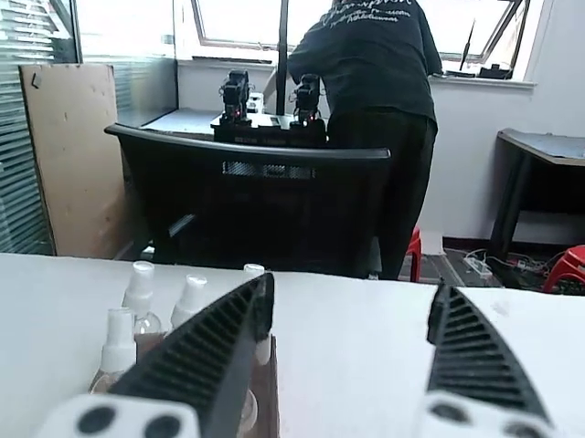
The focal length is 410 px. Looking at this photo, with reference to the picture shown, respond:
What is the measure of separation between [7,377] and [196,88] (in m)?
1.835

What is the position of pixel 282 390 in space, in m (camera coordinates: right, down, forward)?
(-0.018, 0.172, 0.416)

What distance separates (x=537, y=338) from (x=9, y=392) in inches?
22.91

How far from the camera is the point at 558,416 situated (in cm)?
40.1

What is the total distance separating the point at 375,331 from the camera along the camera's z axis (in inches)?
19.83

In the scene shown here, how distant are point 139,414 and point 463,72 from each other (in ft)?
6.899

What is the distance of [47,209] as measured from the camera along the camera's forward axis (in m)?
1.193

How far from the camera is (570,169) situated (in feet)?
5.757

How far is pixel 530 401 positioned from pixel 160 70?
2.083 m

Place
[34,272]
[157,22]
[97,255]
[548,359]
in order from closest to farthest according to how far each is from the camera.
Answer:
[548,359] → [34,272] → [97,255] → [157,22]

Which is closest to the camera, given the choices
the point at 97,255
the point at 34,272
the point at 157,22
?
the point at 34,272

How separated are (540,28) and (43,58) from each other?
190.3 centimetres

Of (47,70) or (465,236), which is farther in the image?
(465,236)

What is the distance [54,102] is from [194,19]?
40.99 inches

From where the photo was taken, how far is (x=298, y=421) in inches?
15.10

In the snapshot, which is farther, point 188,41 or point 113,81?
point 188,41

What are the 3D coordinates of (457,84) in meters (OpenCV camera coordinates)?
(0.706, -0.610, 1.869)

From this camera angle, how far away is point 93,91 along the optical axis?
4.426 ft

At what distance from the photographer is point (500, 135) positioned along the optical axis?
6.214 feet

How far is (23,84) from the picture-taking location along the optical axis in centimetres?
107.4

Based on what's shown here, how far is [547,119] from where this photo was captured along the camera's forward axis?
1882 millimetres

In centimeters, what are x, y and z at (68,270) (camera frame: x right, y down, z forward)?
(-34.5, 7.6, 61.3)

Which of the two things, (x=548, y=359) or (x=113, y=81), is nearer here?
(x=548, y=359)
